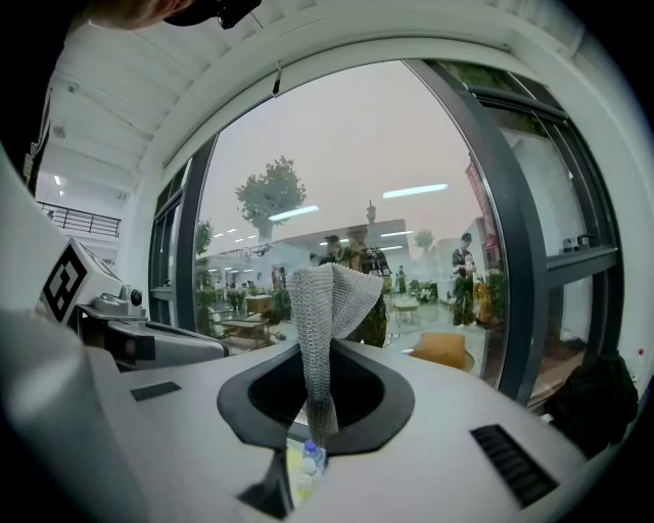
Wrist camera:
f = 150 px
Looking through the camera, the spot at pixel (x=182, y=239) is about 79 cm away.
